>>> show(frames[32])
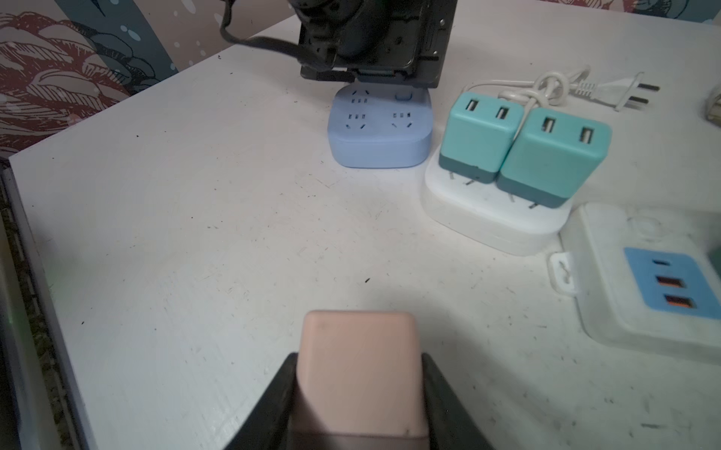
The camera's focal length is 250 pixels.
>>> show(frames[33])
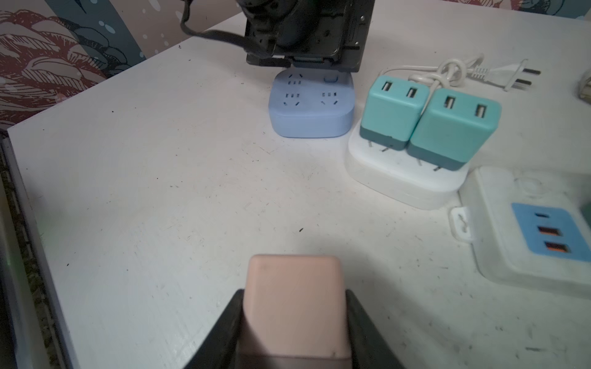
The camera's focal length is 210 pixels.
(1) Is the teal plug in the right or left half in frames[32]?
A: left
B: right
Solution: B
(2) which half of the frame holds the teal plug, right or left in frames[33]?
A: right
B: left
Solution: A
